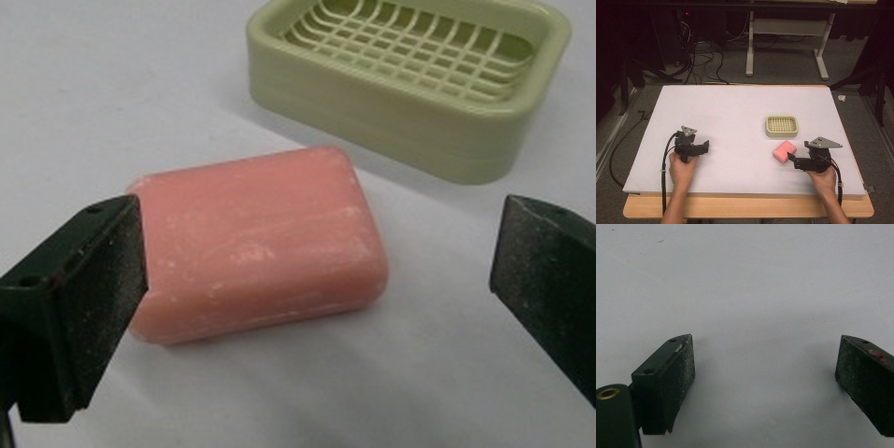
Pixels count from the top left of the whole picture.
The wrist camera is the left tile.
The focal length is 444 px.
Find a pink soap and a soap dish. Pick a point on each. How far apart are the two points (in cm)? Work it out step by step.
Pink soap: at (259, 239), depth ≈ 12.9 cm
Soap dish: at (409, 68), depth ≈ 19.5 cm
Offset across the image ≈ 9.4 cm
Depth offset = 19.5 − 12.9 = 6.6 cm
Total distance = √(offset across the image² + depth offset²) = √(9.4² + 6.6²) = 11.5 cm
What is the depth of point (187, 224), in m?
0.13
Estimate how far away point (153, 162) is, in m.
0.19
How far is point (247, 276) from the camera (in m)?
0.12
